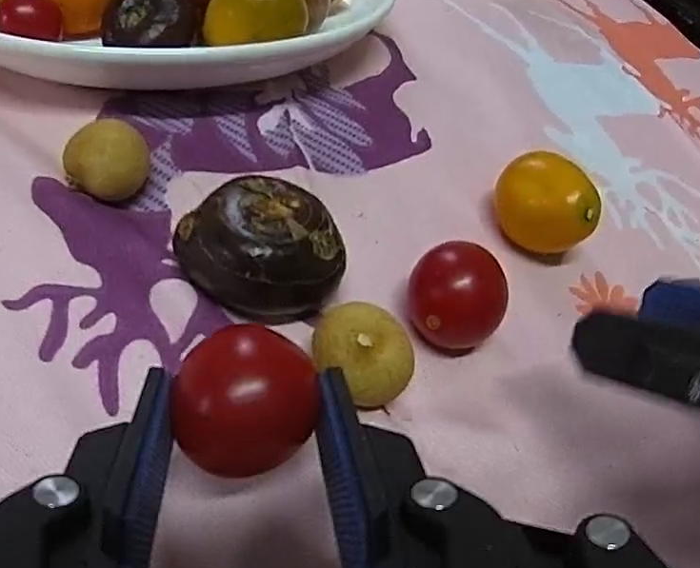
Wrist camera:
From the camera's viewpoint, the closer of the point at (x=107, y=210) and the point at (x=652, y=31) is the point at (x=107, y=210).
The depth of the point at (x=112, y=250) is 0.167m.
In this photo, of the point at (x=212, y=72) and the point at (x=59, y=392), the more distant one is the point at (x=212, y=72).
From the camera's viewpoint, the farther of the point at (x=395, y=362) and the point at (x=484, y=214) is the point at (x=484, y=214).
